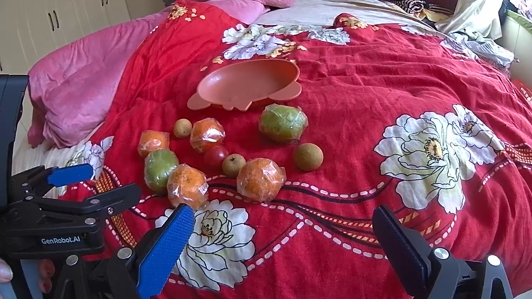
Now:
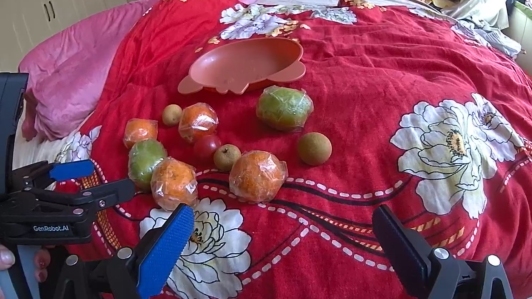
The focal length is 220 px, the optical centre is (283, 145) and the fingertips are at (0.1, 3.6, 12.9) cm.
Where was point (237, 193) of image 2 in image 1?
[243, 193]
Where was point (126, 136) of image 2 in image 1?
[141, 146]
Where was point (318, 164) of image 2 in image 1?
[311, 170]
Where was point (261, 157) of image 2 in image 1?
[264, 162]
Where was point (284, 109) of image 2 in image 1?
[282, 124]
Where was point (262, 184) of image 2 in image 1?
[265, 186]
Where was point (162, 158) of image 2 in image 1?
[175, 165]
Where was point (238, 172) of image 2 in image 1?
[244, 176]
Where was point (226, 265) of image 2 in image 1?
[234, 254]
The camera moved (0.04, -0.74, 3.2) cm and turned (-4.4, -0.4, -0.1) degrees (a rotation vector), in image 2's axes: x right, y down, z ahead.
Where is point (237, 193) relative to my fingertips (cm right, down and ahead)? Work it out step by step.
Same point in image 1: (243, 193)
Lens distortion: small
Corrected for the turn = (243, 193) rotated by (4.4, 0.4, 0.1) degrees = (245, 175)
Parallax in y = 175 − 193 = -18 px
Pixels from centre = 175 − 145 = 30 px
Depth = (focal length × move down − pixels from centre × move ahead) / parallax = (220 × (-0.74) − 30 × 3.2) / (-18) = (-162.8 − 96) / (-18) = -258.8 / (-18) = 14.4 cm
Right of the camera = (x − centre x) × depth / focal length = (237 − 283) × 14.4 / 220 = -3.0 cm
Down from the camera = (y − centre y) × depth / focal length = (193 − 145) × 14.4 / 220 = 3.1 cm
From the fingertips = (right, down, depth) − fingertips = (-3.0, 3.1, 14.4) − (0.1, 3.6, 12.9) = (-3.1, -0.5, 1.5) cm
If I closed now, would that point be between the fingertips? no
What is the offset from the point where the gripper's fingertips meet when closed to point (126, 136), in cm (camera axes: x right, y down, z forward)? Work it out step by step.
Same point in image 1: (141, 146)
Lens distortion: too large to triangulate
Estimated depth ≈ 19.6 cm
Right of the camera ≈ -17.1 cm
Down from the camera ≈ -1.0 cm
From the fingertips = (right, down, depth) − fingertips = (-17.1, -1.0, 19.6) − (0.1, 3.6, 12.9) = (-17.2, -4.6, 6.7) cm
If I closed now, would that point be between the fingertips? no
